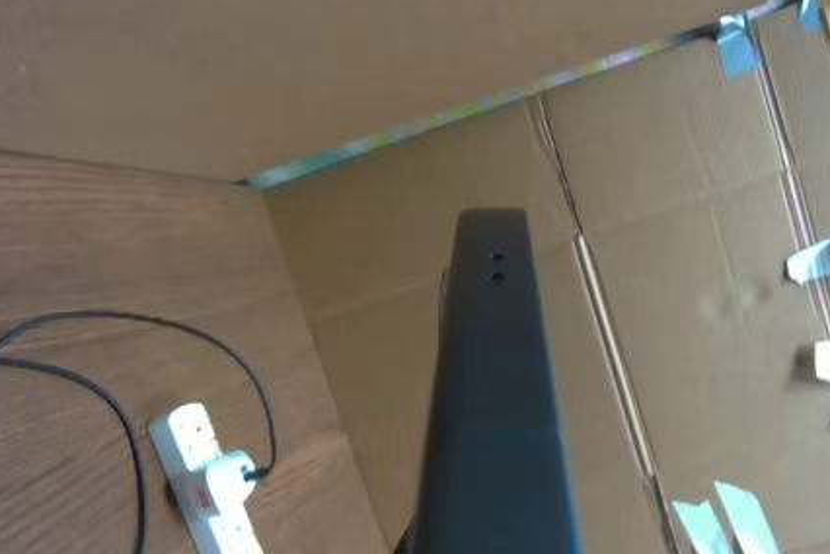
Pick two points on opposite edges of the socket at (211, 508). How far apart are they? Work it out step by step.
Physical size ~ 6.2 cm
Opposite edges: (186, 519), (247, 494)
Size in pixels = sqrt((247 - 186)**2 + (519 - 494)**2) = 66 px
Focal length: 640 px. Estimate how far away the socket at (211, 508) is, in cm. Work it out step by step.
Distance = focal length * physical size / size in pixels = 640 * 6.2 / 66 = 60.1 cm
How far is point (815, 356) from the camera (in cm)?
90.7
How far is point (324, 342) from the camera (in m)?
0.987
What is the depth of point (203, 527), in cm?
60.2
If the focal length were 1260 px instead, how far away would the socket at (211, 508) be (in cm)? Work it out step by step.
Distance = focal length * physical size / size in pixels = 1260 * 6.2 / 66 = 118.4 cm
